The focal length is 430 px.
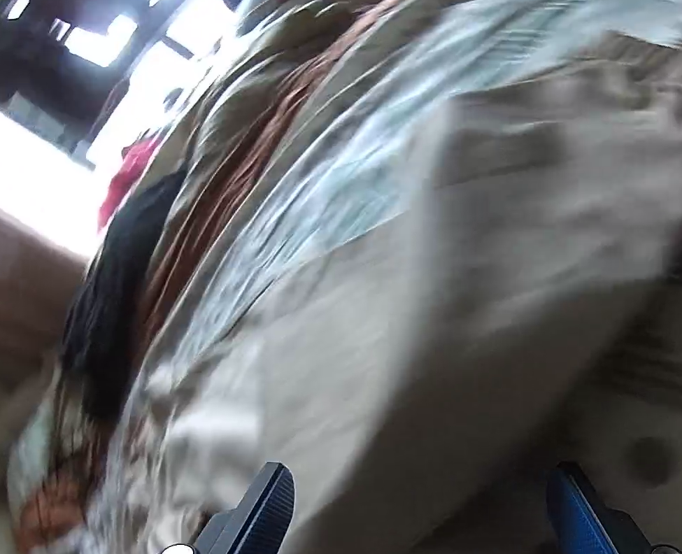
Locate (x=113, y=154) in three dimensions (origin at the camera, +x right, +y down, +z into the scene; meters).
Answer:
(-1.233, -0.701, 2.032)

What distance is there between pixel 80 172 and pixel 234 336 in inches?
86.07

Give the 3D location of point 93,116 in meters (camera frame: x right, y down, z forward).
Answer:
(-1.034, -0.698, 1.483)

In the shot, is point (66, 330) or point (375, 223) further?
point (66, 330)

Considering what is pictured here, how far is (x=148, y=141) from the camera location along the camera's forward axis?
5.149 ft

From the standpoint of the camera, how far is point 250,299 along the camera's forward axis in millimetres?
427

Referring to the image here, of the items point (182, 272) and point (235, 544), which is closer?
point (235, 544)

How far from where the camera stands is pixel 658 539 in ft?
0.253

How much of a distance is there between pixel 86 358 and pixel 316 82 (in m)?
0.626

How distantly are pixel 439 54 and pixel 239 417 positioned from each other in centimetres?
38.2

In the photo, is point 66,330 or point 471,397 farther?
point 66,330

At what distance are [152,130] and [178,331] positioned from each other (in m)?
1.410

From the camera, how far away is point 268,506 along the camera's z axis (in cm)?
9.2

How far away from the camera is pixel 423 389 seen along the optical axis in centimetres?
11.3

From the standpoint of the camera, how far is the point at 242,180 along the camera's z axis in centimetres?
68.4

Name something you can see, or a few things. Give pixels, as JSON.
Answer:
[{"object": "beige sleeve", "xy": [467, 295]}]

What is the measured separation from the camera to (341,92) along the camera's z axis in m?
0.524

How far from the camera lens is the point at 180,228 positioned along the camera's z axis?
2.437 feet
